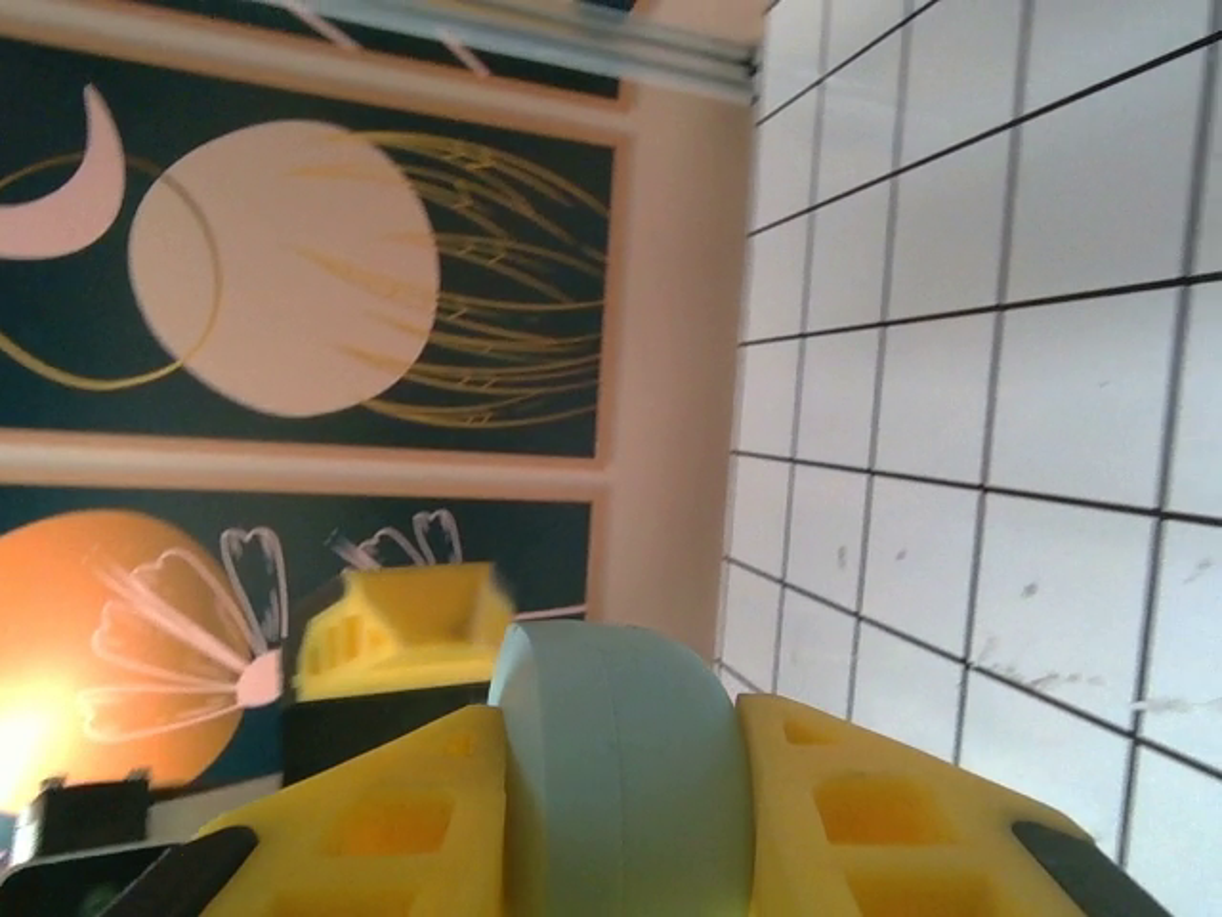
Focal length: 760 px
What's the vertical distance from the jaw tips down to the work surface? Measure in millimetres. 297
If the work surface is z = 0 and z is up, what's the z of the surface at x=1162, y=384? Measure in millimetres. 0
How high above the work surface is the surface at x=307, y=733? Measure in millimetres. 340
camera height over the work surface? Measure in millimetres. 329
